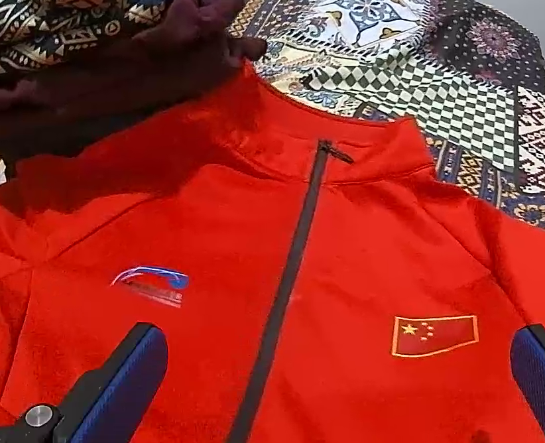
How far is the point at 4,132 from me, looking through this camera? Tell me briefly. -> Around 31.4 centimeters.
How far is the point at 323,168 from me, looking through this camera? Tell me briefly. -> Around 36.6 centimeters.
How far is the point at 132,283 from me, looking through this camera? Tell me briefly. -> Around 29.8 centimeters.
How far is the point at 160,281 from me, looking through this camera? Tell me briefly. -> Around 30.0 centimeters.
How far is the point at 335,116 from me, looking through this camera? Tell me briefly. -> Around 39.9 centimeters.
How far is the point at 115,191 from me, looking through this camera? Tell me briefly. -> Around 36.9 centimeters.
